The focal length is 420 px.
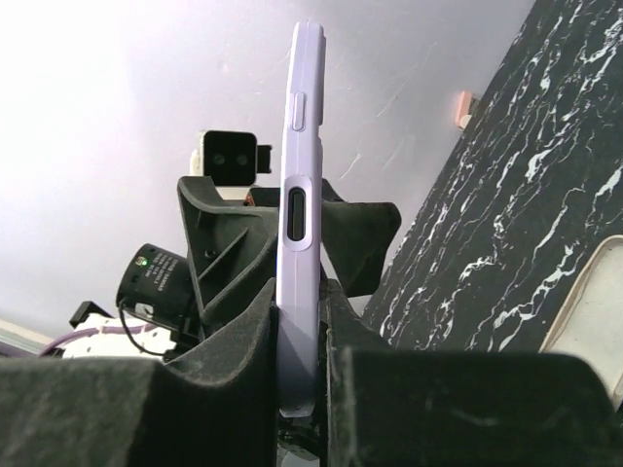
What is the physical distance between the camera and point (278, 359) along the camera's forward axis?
0.362 feet

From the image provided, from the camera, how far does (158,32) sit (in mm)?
693

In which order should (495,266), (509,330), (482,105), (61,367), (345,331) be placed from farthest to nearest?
(482,105)
(495,266)
(509,330)
(345,331)
(61,367)

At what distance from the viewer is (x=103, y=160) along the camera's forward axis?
726mm

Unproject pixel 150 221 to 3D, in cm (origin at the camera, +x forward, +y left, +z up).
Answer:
(75.1, 28.3, 2.1)

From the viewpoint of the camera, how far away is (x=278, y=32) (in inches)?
27.85

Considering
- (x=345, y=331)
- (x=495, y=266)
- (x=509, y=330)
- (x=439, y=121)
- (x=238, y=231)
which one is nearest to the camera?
(x=345, y=331)

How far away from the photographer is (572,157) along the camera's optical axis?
0.43 meters

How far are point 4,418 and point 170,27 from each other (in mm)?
775

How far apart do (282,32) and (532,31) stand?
40.0 centimetres

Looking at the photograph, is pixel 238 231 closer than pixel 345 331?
No

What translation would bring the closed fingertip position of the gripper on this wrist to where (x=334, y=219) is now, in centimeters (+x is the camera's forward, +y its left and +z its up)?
(10.0, -1.7, 2.7)

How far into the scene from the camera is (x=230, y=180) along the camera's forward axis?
324mm

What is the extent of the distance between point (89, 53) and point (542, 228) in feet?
2.34

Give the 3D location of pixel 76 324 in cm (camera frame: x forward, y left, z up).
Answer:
(50.0, 27.6, -10.7)

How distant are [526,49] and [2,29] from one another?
815 mm

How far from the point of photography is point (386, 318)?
2.216 ft

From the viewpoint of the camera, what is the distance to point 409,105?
2.450ft

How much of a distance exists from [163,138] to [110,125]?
0.09 meters

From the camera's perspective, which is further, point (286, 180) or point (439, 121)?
point (439, 121)

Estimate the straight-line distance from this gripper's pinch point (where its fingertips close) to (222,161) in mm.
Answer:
198

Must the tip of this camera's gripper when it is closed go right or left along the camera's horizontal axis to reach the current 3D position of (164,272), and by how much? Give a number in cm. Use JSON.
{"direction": "left", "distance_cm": 10.7}

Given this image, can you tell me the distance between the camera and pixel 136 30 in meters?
0.69

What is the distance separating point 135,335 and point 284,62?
1.652 ft

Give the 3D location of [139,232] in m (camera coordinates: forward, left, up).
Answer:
(0.752, 0.302, 0.002)

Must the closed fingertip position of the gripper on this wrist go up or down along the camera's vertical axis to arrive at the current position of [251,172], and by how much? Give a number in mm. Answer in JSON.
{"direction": "up", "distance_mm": 66}
